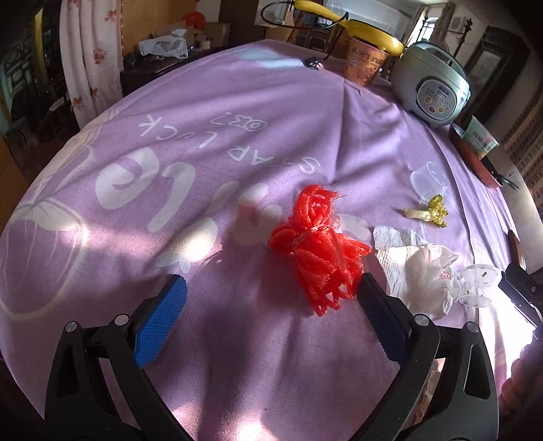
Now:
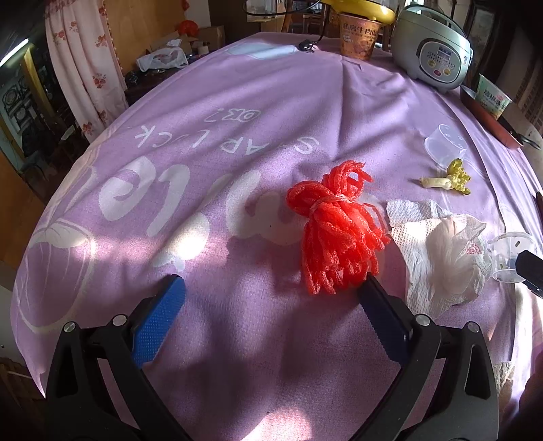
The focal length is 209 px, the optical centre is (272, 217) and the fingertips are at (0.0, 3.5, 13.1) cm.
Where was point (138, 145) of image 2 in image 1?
[142, 134]
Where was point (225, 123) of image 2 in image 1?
[232, 129]
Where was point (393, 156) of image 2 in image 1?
[383, 185]
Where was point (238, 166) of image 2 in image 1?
[243, 175]
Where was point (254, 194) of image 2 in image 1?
[259, 205]
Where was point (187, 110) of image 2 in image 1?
[194, 107]
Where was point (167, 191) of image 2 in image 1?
[171, 187]
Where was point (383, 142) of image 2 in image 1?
[375, 172]
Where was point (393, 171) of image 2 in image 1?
[381, 199]
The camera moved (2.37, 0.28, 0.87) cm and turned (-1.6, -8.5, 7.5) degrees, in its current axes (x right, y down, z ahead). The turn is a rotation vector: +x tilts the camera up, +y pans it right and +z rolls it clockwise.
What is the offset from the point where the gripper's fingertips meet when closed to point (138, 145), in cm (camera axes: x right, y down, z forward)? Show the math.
In image 1: (142, 134)
Lens distortion: large, but it mostly cancels out here
With the camera's turn undone = (142, 134) rotated by (1.6, 8.5, -7.5) degrees = (171, 149)
Parallax in x = 171 - 138 = 33 px
Pixels from centre = 171 - 272 = -101 px
Depth = (focal length × move right - pixels from centre × move ahead) / parallax = (209 × 2.37 - (-101) × 0.87) / 33 = (495.33 - (-87.87)) / 33 = 583.2 / 33 = 17.7 cm
Right of the camera ≈ -13.9 cm
Down from the camera ≈ -7.5 cm
From the fingertips = (right, down, depth) - fingertips = (-13.9, -7.5, 17.7) - (0.0, 3.5, 13.1) = (-13.9, -11.0, 4.6) cm
Is that point where the fingertips would close? no
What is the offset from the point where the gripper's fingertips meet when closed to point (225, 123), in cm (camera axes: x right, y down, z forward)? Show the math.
In image 1: (232, 129)
Lens distortion: small
With the camera's turn undone = (232, 129) rotated by (1.6, 8.5, -7.5) degrees = (252, 128)
Parallax in x = 252 - 225 = 27 px
Pixels from centre = 252 - 272 = -20 px
Depth = (focal length × move right - pixels from centre × move ahead) / parallax = (209 × 2.37 - (-20) × 0.87) / 27 = (495.33 - (-17.4)) / 27 = 512.73 / 27 = 19.0 cm
Right of the camera ≈ -4.7 cm
Down from the camera ≈ -9.3 cm
From the fingertips = (right, down, depth) - fingertips = (-4.7, -9.3, 19.0) - (0.0, 3.5, 13.1) = (-4.7, -12.8, 5.9) cm
Is that point where the fingertips would close? no
